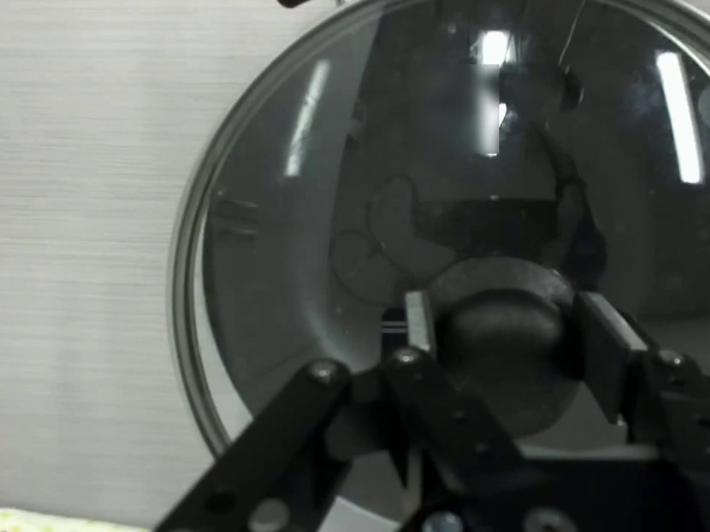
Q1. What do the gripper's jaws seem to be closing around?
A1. The jaws are around the dark knob on a glass lid.

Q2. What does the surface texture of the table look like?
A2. It is pale grey with fine streaks, like a brushed or wood-grain finish.

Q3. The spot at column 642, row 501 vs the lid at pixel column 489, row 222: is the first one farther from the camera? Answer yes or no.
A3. no

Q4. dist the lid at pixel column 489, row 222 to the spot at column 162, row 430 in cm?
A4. 29.2 cm

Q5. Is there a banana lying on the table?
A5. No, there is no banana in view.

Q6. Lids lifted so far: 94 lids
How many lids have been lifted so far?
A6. 94 lids

